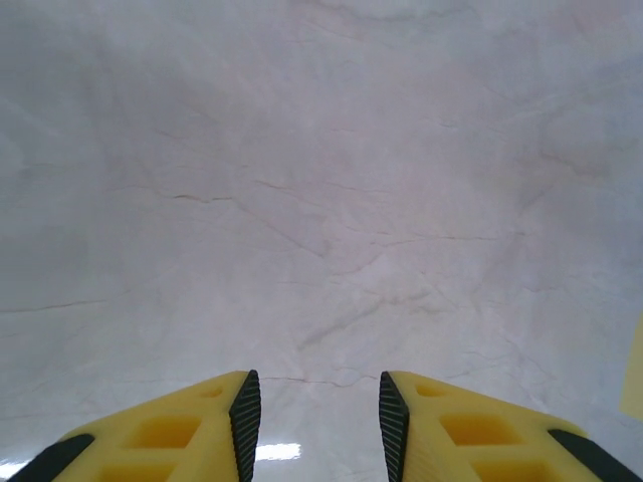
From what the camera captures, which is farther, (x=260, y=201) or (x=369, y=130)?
(x=369, y=130)

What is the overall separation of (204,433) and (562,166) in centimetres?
42.0

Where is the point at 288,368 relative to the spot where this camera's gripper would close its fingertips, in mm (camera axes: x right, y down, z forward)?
(-15, 31, 114)

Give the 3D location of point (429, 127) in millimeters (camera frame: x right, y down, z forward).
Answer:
(79, -80, 273)

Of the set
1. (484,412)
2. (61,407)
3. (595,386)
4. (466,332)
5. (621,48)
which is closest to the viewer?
(484,412)

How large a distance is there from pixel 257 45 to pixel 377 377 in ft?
0.653

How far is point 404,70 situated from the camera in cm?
26.0

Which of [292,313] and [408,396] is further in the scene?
[292,313]

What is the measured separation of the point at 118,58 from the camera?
164mm

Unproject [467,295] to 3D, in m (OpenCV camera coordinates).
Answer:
(0.113, 0.040, 0.292)

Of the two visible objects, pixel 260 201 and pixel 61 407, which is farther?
pixel 260 201

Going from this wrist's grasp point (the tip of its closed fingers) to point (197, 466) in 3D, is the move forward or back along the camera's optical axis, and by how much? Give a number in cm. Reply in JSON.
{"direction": "back", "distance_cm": 3.8}

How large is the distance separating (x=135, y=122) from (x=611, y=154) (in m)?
0.503

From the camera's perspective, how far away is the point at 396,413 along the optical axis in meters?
0.078

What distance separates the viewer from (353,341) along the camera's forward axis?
0.756 feet

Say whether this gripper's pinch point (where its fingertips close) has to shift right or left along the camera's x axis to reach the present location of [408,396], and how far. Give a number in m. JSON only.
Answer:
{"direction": "right", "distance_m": 0.017}

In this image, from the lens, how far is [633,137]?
0.485m

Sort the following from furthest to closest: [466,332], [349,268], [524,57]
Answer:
[524,57], [466,332], [349,268]

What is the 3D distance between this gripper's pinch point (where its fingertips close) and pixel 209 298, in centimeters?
10.4

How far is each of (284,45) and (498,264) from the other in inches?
9.05

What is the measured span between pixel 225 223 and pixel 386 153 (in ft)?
0.381

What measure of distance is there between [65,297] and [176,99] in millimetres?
96

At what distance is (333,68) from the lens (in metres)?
0.227

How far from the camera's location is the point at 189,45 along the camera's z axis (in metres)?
0.181

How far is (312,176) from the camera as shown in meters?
0.218

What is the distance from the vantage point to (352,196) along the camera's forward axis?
0.233 metres

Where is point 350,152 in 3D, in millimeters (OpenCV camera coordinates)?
(20, -53, 233)
